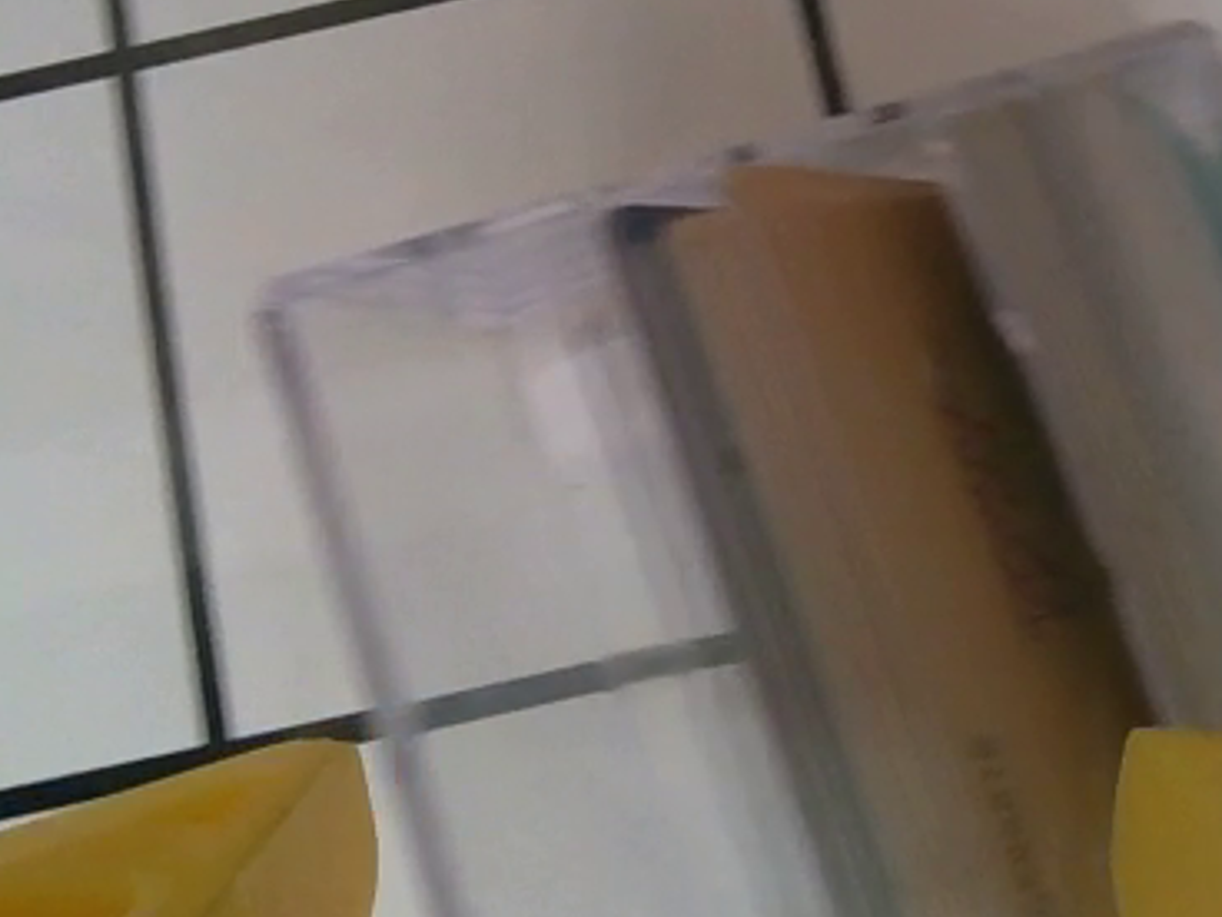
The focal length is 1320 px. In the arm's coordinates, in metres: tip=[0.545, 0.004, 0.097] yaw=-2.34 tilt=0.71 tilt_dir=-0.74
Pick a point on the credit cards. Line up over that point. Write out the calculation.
Credit cards: at (898, 509)
Spot straight below the gripper: (747, 779)
Offset right in the picture ≈ 0.014 m
Offset up in the picture ≈ 0.022 m
Picture right, in the arm's axes = (cos(yaw), sin(yaw)) = (cos(-2.34), sin(-2.34)) = (-0.696, -0.718)
Picture up, in the arm's axes = (-sin(yaw), cos(yaw)) = (0.718, -0.696)
Move = offset right · picture right + offset up · picture up = 0.014 · (-0.696, -0.718) + 0.022 · (0.718, -0.696) = (0.006, -0.025) m
Goal = tip + move = (0.545, 0.004) + (0.006, -0.025) = (0.551, -0.021) m
Distance to move = √(0.006² + (-0.025)²) = 0.026 m
Already lined up (within 0.02 m)? 0.026 ≥ 0.02, so no
